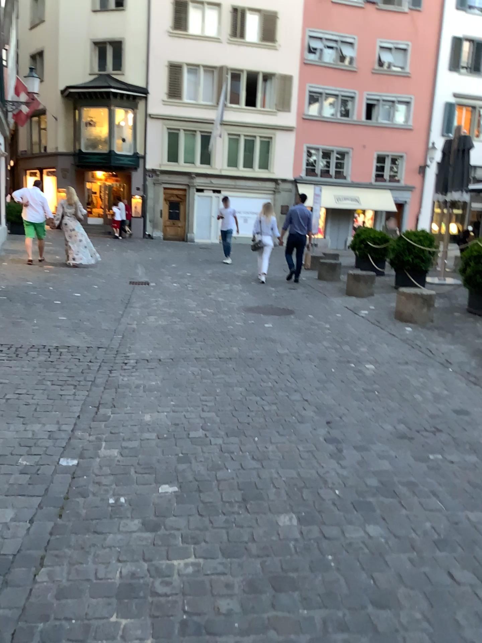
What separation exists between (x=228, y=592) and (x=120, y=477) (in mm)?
984

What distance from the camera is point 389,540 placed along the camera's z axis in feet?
7.31

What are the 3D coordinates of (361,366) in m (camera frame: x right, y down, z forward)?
(1.11, 0.48, 4.86)

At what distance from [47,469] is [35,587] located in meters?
0.89

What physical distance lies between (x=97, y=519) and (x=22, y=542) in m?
0.31

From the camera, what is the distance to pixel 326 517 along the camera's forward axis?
2.37m

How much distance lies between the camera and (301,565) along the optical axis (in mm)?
2035

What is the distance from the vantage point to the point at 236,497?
8.20 feet

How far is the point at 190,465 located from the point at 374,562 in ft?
3.59

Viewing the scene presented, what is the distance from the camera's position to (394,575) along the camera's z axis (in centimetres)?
201

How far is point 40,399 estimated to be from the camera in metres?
3.63

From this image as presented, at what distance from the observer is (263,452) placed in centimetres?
299

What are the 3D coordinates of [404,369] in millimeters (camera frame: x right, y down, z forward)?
(1510, 504, 4887)

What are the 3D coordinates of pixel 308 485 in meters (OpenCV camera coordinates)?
(0.34, 0.85, 2.65)

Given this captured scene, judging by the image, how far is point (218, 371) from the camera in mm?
4477

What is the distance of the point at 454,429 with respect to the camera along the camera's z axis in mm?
3500

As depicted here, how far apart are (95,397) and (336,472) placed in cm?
182

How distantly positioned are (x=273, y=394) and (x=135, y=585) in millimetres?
2213
